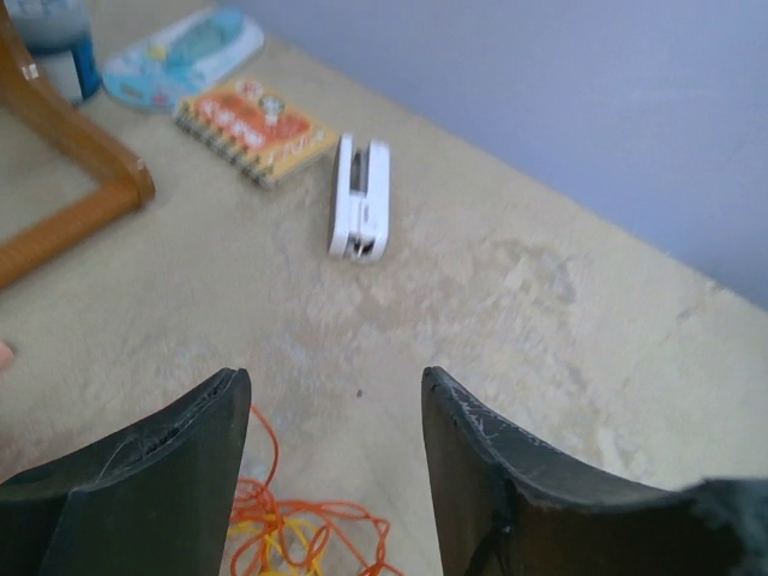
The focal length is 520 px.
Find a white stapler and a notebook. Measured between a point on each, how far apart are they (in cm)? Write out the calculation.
White stapler: pixel (358, 245), depth ≈ 35.0 cm
Notebook: pixel (241, 117), depth ≈ 40.0 cm
Offset across the image ≈ 13.8 cm
Depth offset = 40.0 - 35.0 = 5.0 cm
Distance = √(offset across the image² + depth offset²) = √(13.8² + 5.0²) = 14.7 cm
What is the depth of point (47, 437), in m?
0.25
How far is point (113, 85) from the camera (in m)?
0.40
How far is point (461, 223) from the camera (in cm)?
40.4
